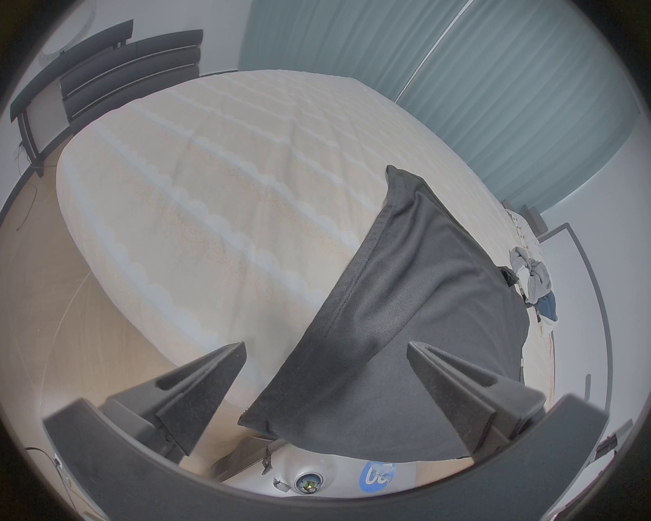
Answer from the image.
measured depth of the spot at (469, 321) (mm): 208
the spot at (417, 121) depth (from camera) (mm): 810
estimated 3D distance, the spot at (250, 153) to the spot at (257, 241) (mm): 126
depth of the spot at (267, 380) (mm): 109
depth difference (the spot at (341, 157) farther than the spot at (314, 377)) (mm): 133
